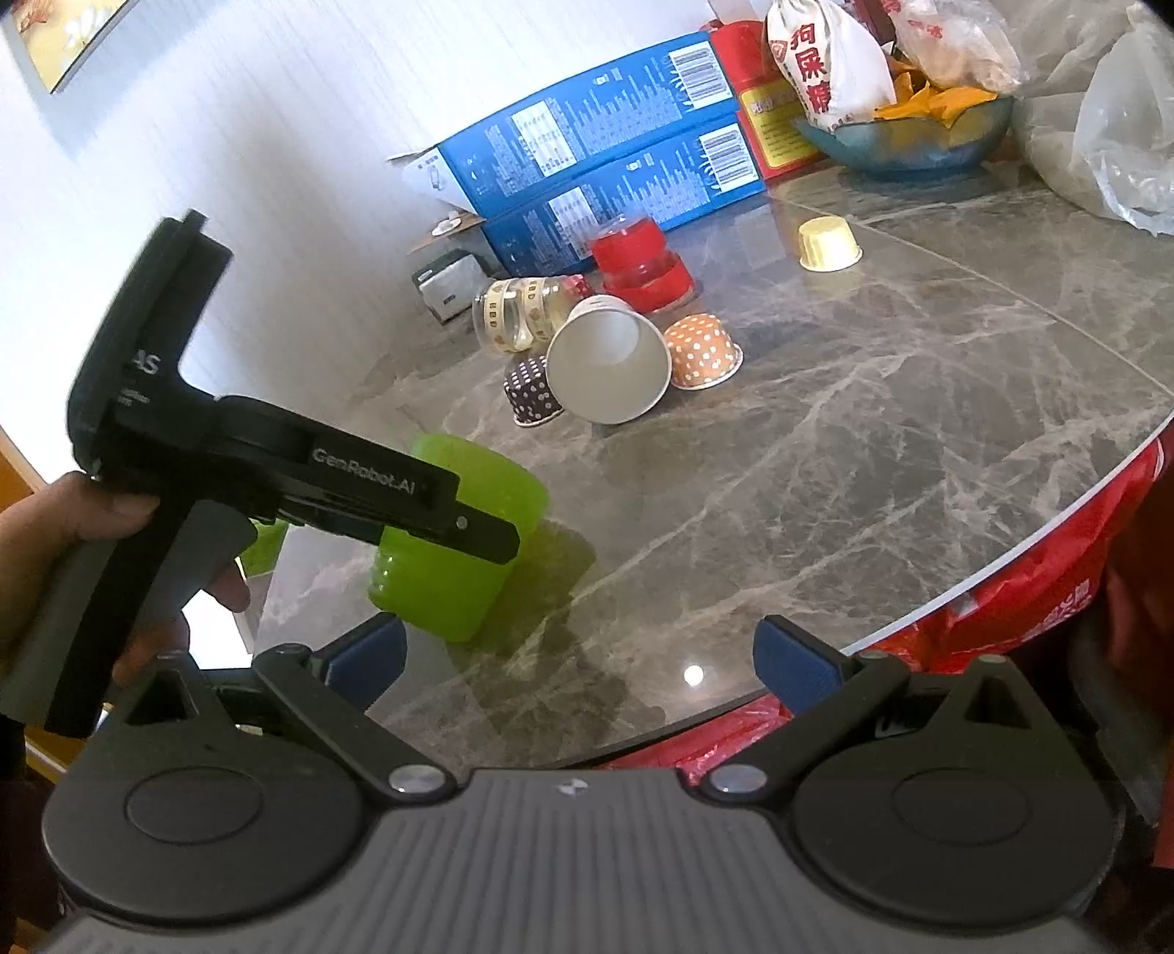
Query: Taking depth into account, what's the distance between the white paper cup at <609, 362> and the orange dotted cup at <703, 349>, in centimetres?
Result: roughly 5.5 centimetres
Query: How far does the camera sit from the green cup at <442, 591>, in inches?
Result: roughly 9.0 inches
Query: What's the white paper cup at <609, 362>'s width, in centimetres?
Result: roughly 7.1 centimetres
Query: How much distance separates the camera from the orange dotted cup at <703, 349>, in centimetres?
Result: roughly 30.4 centimetres
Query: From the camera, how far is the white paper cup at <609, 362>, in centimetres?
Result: roughly 30.6 centimetres
